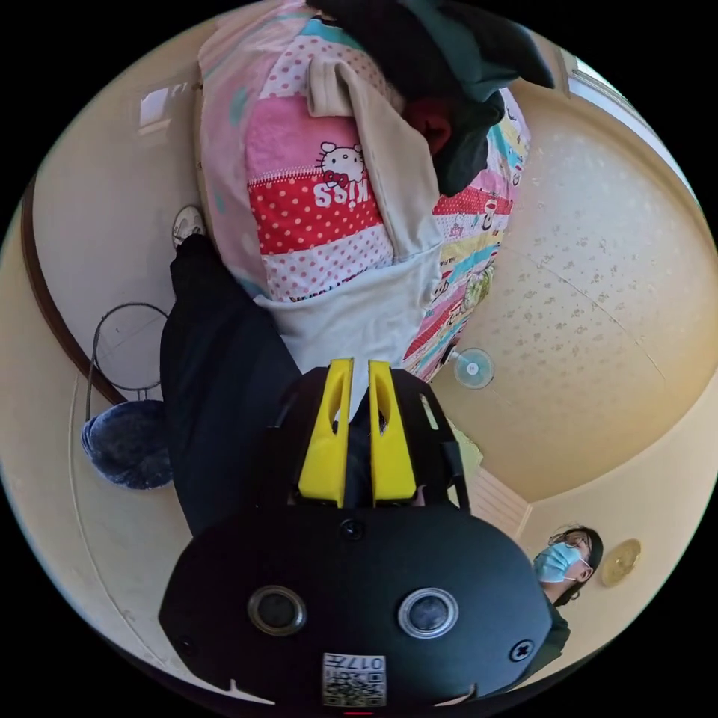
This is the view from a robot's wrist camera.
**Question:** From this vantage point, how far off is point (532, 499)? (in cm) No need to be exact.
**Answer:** 223 cm

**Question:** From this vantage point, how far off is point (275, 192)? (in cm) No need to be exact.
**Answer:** 22 cm

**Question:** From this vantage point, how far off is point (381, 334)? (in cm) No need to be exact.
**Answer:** 69 cm

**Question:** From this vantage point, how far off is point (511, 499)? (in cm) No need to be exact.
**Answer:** 237 cm

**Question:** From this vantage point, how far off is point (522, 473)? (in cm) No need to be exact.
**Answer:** 219 cm

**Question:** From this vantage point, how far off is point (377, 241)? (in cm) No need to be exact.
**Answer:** 40 cm

